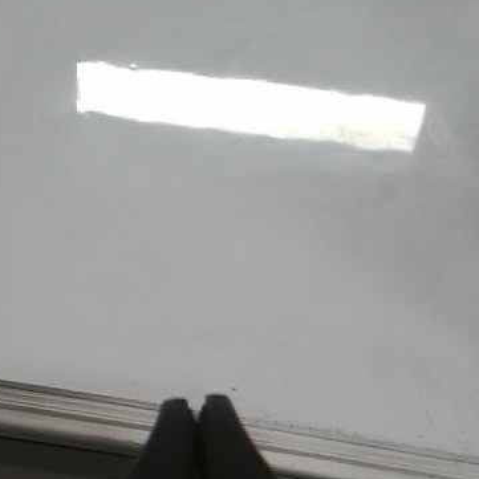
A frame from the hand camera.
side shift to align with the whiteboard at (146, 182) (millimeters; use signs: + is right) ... -21
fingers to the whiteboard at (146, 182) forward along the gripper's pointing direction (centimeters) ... 19.3
